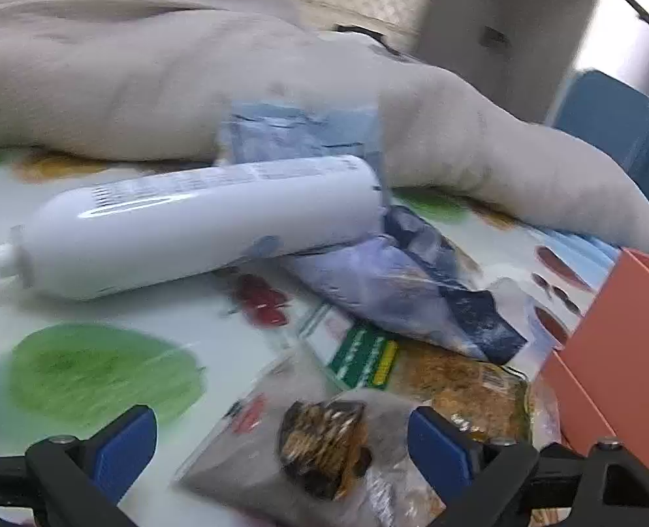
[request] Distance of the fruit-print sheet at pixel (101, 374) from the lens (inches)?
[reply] 8.0 in from the camera.
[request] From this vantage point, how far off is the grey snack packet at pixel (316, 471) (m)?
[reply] 0.172 m, roughly.
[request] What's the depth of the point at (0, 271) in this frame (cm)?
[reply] Close to 20.5 cm.
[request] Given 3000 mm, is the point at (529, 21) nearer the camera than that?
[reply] Yes
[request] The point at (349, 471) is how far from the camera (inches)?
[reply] Approximately 7.1 in.
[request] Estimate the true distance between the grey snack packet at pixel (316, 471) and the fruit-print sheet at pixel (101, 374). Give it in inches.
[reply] Looks like 4.2 in.
